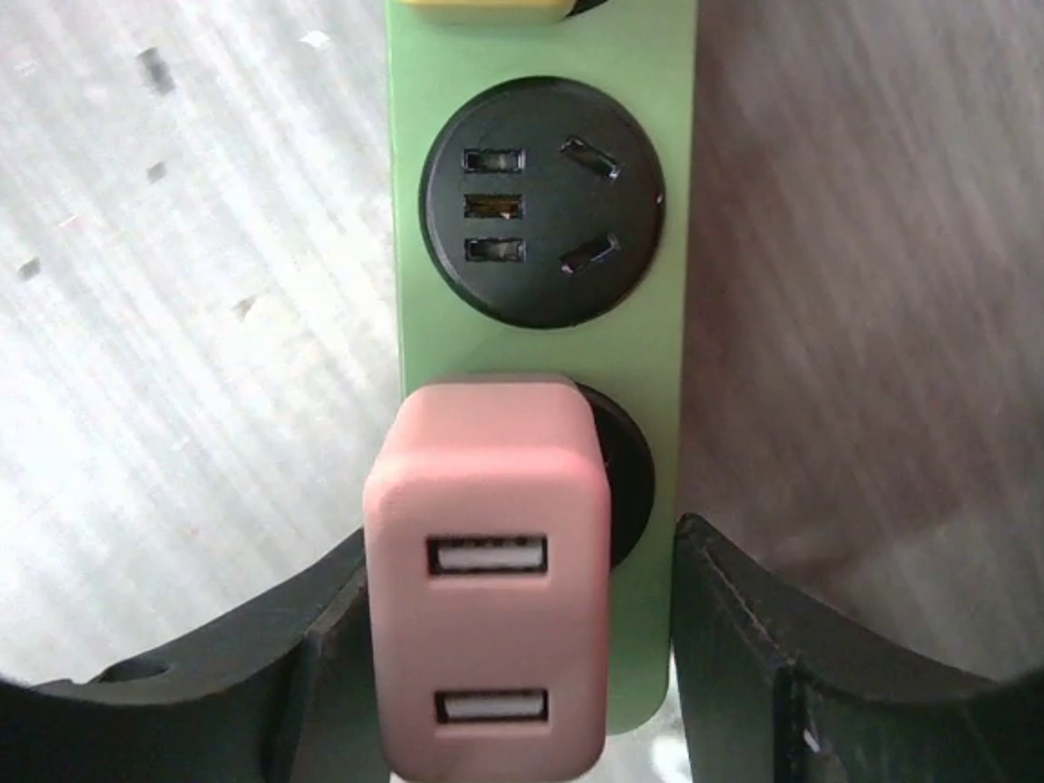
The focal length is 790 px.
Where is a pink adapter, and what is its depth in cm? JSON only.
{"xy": [488, 497], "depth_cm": 8.6}
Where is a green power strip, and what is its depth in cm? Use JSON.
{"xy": [620, 48], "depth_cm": 11.2}
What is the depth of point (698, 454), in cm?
16.9
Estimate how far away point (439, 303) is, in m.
0.121
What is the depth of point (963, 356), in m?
0.161
